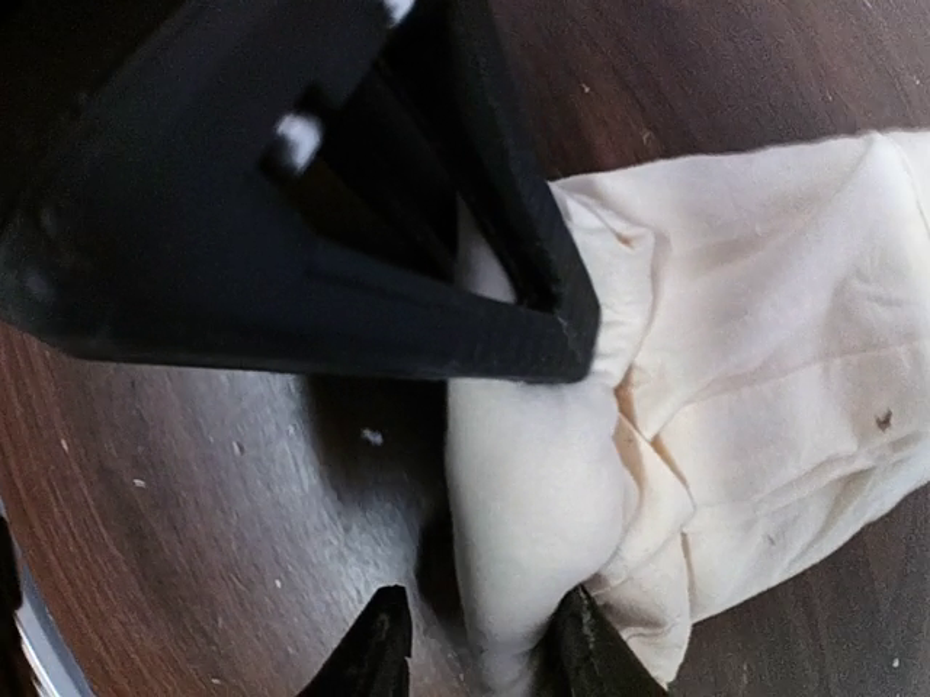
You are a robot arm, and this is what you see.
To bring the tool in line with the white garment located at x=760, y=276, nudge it right.
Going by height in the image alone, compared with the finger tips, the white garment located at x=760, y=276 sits higher.
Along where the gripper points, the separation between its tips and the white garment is 0.025 m.
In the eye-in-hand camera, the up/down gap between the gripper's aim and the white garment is 0.064 m up.
